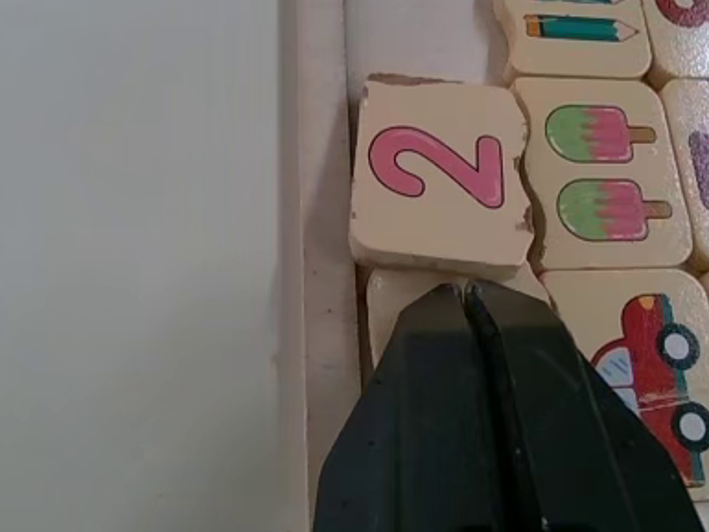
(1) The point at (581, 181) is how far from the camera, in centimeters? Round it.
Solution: I'd say 12 cm.
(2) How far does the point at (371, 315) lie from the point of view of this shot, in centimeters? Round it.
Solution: Maybe 11 cm.
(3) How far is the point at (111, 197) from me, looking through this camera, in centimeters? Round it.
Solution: Close to 11 cm.
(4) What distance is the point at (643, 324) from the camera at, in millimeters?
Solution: Roughly 110 mm from the viewpoint.
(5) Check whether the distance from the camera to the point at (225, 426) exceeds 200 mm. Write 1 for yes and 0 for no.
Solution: 0
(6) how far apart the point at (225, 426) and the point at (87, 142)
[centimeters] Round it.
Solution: Looks like 5 cm.
